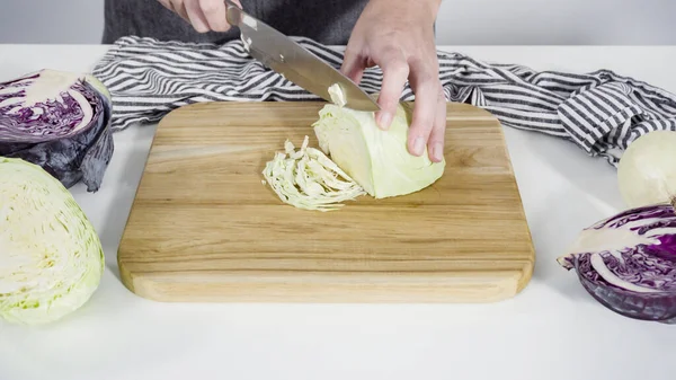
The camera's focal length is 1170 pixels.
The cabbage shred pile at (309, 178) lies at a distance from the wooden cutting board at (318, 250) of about 0.109 m.
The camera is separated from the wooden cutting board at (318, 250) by 1.146 m.
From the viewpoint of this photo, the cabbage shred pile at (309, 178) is 1.227 m away.
